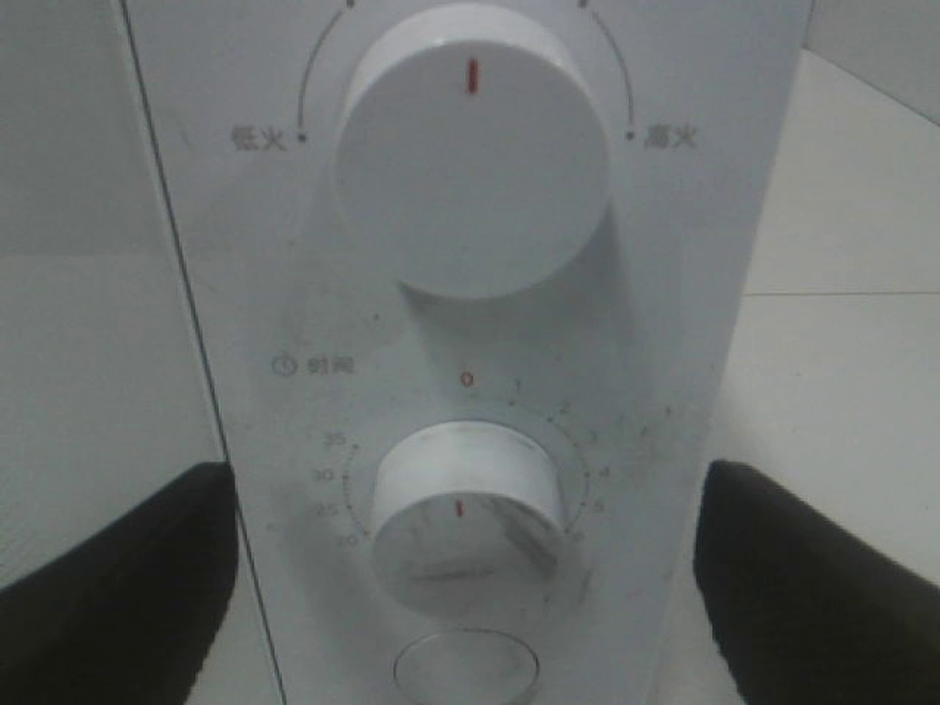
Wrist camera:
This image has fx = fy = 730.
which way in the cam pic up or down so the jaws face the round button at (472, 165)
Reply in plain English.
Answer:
Aiming the end effector at the round button at (472, 165) requires, in the camera image, a move up.
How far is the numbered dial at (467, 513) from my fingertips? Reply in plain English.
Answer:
The separation between the fingertips and the numbered dial at (467, 513) measures 0.8 cm.
